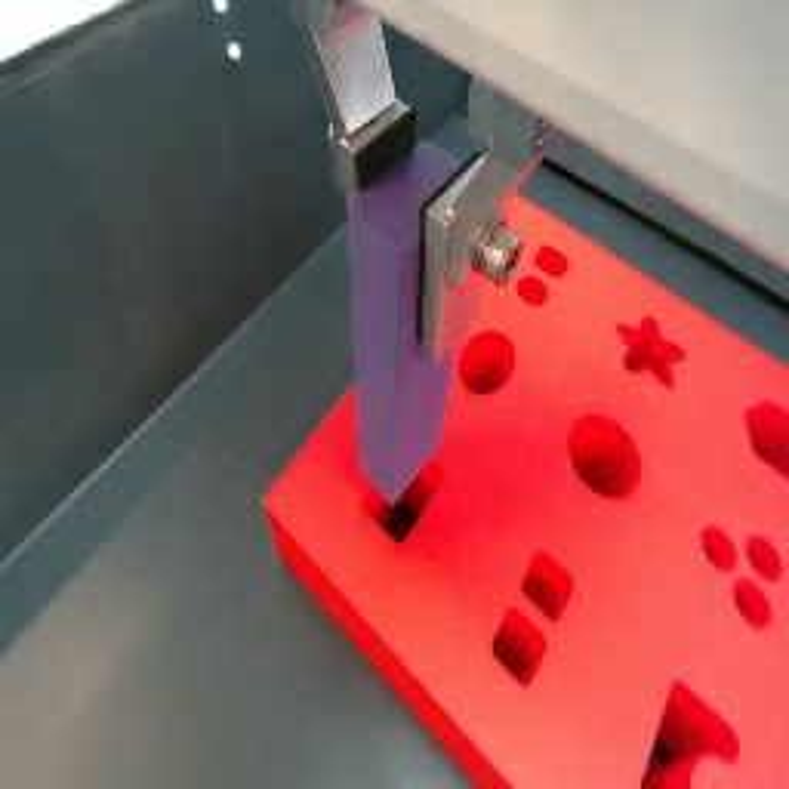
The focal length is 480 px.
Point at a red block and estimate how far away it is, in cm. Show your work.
Location: (584, 584)
Edge pixels: (438, 736), (769, 358)
Size in pixels = sqrt((769 - 438)^2 + (736 - 358)^2) = 502 px
Actual size: about 23.8 cm
Distance from the camera = focal length * actual size / size in pixels = 480 * 23.8 / 502 = 22.8 cm
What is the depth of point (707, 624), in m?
0.202
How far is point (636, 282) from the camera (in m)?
0.292
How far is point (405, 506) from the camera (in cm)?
26.9
